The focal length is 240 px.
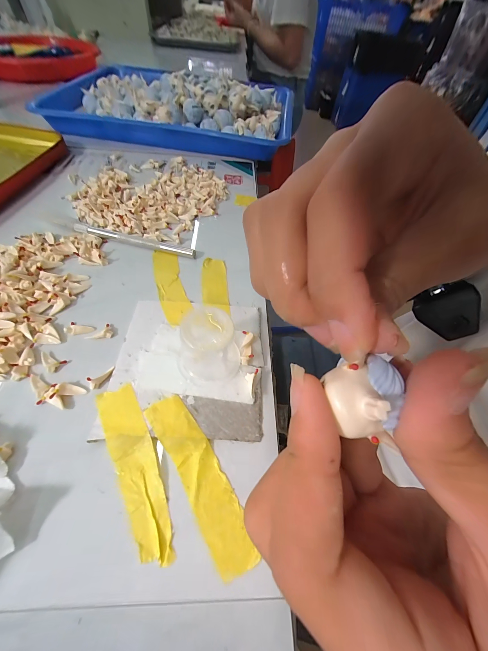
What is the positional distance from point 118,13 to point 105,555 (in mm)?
1191

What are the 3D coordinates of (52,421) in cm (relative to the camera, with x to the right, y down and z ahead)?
(-10.4, 5.2, 13.1)

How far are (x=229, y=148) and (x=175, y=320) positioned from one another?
25.8cm

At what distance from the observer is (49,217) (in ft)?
0.75

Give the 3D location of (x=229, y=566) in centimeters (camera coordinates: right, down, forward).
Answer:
(-0.6, 10.3, 10.2)

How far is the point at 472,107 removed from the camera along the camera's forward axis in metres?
1.14

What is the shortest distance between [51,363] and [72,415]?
1.42 inches

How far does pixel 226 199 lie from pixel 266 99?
200 millimetres

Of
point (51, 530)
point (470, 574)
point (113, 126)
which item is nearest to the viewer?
point (470, 574)

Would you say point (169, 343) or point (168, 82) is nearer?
point (169, 343)

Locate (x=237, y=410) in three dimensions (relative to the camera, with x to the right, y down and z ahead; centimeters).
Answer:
(-0.3, 4.9, 13.8)

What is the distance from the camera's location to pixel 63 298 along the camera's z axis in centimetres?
17.1

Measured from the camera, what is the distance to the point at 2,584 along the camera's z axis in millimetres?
96

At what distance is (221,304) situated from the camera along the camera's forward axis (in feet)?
0.59

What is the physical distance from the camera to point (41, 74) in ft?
1.36

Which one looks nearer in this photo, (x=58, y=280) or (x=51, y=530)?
(x=51, y=530)

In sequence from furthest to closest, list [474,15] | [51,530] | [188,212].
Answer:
1. [474,15]
2. [188,212]
3. [51,530]

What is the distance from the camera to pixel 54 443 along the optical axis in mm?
124

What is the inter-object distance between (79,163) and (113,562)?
0.37 m

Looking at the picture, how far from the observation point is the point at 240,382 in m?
0.14

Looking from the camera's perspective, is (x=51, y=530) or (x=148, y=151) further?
(x=148, y=151)

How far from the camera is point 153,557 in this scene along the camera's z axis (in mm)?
103

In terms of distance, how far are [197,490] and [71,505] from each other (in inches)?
2.28
